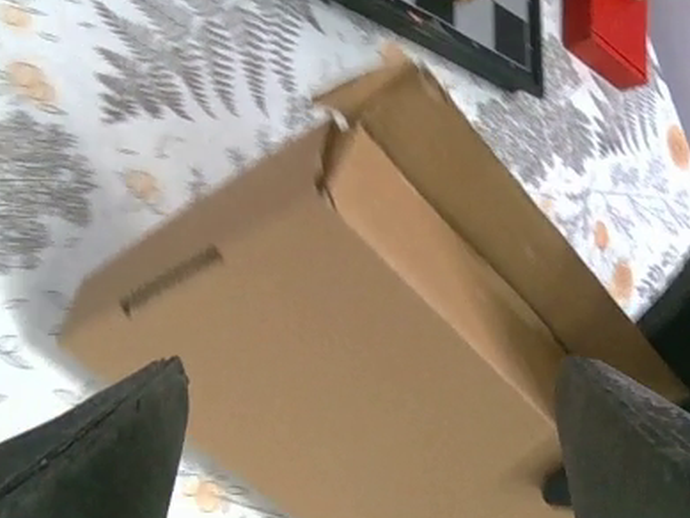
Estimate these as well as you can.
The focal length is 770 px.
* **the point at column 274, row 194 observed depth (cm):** 21.5
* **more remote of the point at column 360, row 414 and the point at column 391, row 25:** point at column 391, row 25
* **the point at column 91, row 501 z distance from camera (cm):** 10.0
